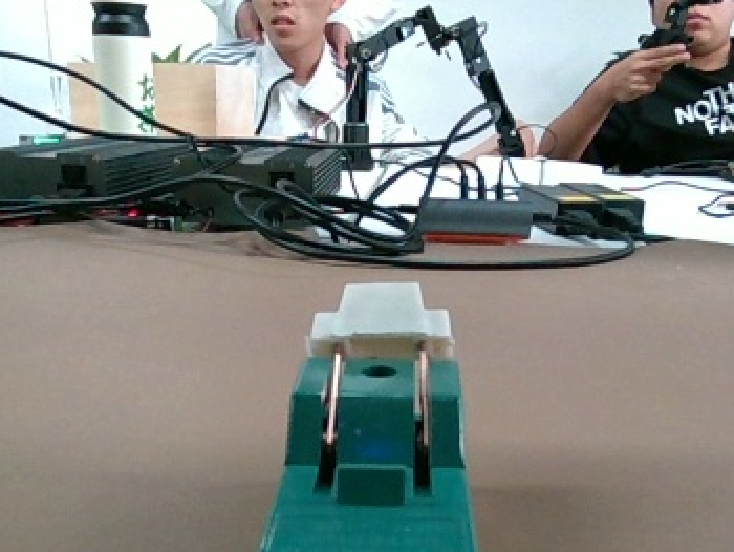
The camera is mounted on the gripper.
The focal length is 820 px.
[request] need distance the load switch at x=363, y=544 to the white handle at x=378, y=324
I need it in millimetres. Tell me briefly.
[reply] About 74 millimeters apart.
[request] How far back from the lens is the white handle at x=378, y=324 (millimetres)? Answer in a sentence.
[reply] The depth is 218 millimeters.
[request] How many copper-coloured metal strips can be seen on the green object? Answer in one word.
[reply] Two
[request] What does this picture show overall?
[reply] A green device with a white top and copper-coloured metal strips sits in front of the camera, with black cables, electronics, a robotic arm and people behind it.
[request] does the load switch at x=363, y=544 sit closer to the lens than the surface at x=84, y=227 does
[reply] Yes.
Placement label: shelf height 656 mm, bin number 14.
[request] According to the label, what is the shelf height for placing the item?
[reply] The shelf height is 656 mm.
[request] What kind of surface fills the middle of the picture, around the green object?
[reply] A plain brown tabletop or cloth
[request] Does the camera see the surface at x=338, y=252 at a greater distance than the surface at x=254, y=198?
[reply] No.
